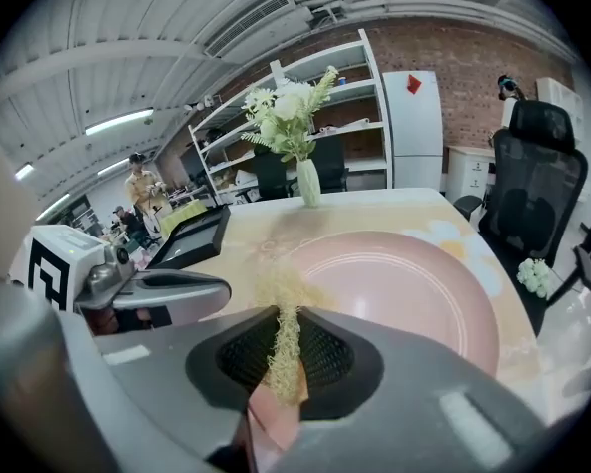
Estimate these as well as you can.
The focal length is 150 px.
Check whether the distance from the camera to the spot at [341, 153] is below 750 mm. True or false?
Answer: false
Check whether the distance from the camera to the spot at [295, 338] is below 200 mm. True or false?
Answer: true
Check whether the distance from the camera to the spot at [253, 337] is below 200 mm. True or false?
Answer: true
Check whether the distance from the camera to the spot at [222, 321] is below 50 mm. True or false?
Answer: false
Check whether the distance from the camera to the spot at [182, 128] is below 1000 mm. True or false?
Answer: false
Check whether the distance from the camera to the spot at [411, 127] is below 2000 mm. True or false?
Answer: true
